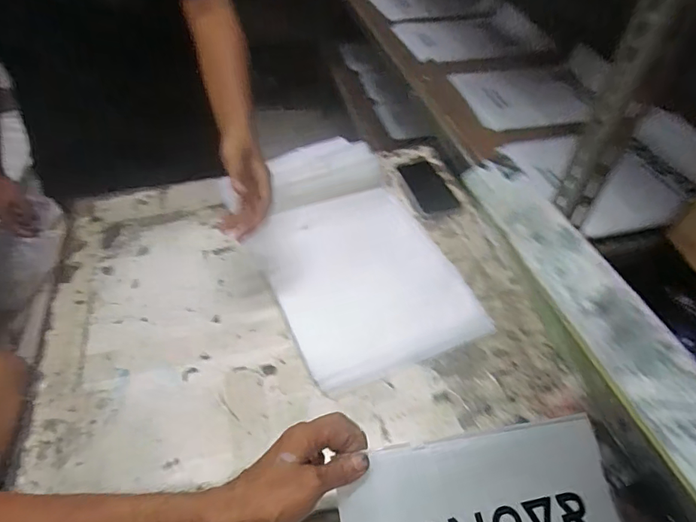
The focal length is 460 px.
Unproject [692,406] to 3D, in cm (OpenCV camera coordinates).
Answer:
(12.8, 5.4, 17.2)

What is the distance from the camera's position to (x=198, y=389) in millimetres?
587

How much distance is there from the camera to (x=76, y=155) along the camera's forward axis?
39.86 inches

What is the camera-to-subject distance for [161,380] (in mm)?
596

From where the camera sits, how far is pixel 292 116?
2.32 meters

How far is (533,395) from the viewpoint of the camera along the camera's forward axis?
0.58 meters

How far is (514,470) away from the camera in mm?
422

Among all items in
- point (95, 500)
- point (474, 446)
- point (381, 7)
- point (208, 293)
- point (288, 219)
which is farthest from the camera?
point (381, 7)

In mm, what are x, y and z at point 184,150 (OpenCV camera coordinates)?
(-357, -241, 1014)

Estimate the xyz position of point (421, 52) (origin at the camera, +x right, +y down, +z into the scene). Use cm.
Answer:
(19.8, -56.5, 125.9)

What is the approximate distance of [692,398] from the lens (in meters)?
0.17

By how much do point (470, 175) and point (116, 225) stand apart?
70.1 cm

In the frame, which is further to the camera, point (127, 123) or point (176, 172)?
point (176, 172)

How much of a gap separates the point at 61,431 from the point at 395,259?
484 millimetres

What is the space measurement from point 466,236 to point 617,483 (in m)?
0.40

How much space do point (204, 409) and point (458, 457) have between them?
31.1 centimetres

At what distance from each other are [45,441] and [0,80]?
679mm

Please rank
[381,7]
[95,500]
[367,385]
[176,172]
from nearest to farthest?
[95,500]
[367,385]
[176,172]
[381,7]

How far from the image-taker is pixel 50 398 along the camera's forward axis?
57.0cm

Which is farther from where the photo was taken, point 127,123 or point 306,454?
point 127,123

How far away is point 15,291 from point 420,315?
1.49 meters

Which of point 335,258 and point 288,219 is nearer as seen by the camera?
point 335,258

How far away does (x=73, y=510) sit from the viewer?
1.099 ft
